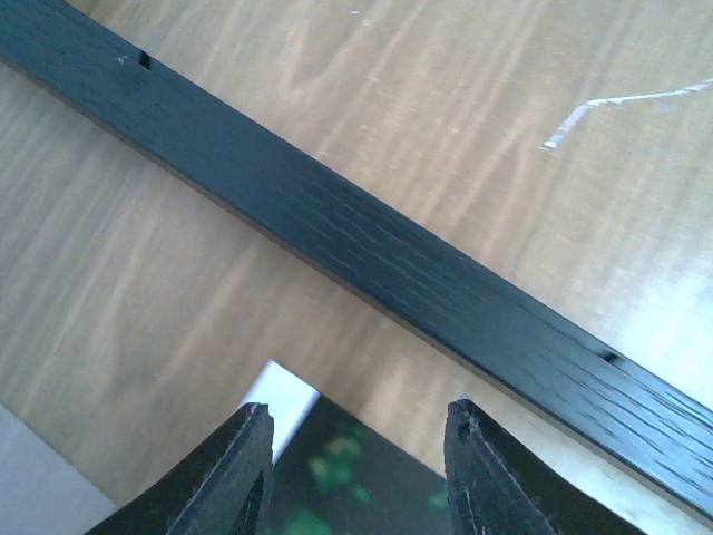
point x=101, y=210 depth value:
135 millimetres.
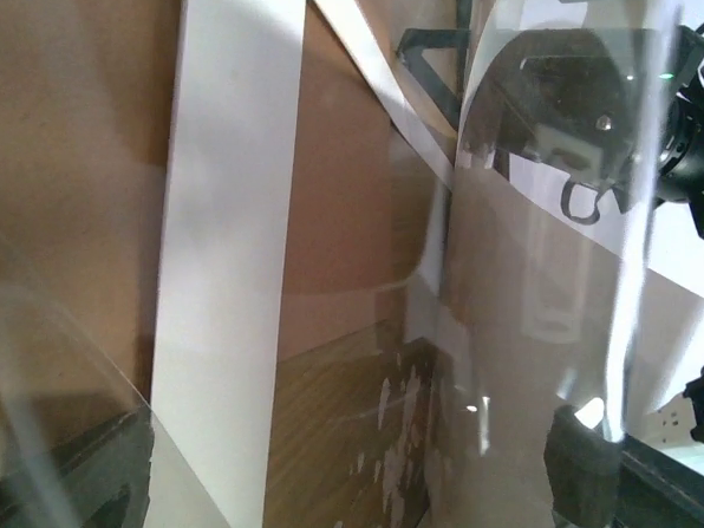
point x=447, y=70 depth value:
290 millimetres.
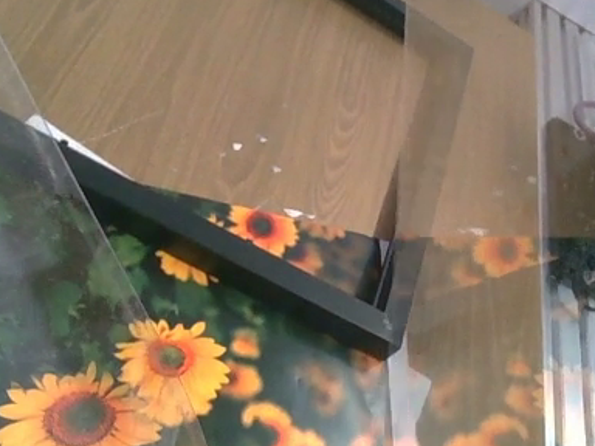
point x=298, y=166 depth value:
455 millimetres.
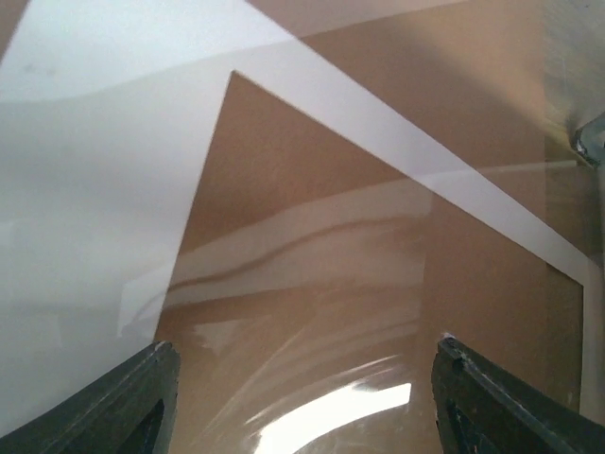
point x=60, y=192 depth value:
86 millimetres.
